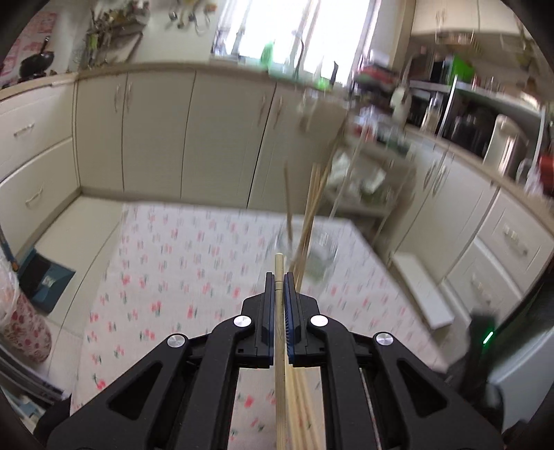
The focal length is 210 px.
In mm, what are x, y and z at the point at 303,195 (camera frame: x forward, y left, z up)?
(1137, -148, 163)

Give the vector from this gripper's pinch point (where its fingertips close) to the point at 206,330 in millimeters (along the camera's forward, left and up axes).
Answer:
(95, 83, -91)

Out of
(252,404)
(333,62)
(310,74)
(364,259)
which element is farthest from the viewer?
(310,74)

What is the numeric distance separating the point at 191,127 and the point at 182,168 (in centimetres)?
22.2

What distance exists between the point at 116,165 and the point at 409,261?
1543 mm

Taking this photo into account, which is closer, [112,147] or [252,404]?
[252,404]

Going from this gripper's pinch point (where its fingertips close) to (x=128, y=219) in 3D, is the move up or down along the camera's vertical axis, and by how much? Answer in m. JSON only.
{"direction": "up", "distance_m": 0.046}

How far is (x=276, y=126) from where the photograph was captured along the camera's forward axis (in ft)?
3.024

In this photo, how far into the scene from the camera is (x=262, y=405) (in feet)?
0.533

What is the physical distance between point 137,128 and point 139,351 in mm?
1046

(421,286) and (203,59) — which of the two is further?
(203,59)

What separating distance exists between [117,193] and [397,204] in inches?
62.55

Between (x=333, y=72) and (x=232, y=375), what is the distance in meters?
1.560

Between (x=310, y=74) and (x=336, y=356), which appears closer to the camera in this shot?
(x=336, y=356)

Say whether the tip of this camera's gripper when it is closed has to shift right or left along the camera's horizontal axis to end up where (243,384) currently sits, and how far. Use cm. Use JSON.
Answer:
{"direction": "left", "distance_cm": 3.4}

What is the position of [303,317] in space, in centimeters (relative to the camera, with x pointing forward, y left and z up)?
(8.4, -1.2, -3.9)

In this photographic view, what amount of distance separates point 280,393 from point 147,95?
113.5cm

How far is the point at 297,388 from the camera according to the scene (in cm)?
18.6

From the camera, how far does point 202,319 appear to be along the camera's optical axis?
9.30 inches

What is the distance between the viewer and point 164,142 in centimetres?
89.3

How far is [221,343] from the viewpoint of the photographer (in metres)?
0.063

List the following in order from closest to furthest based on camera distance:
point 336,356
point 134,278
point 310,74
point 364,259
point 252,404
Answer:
point 336,356, point 252,404, point 134,278, point 364,259, point 310,74

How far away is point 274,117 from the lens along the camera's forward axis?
89.5 centimetres

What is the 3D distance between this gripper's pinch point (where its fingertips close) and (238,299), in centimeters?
17.1

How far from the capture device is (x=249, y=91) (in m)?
0.817

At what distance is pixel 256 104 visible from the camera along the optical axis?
0.858m

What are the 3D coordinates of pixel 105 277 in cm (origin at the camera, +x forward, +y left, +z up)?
(22.4, 24.1, -7.4)
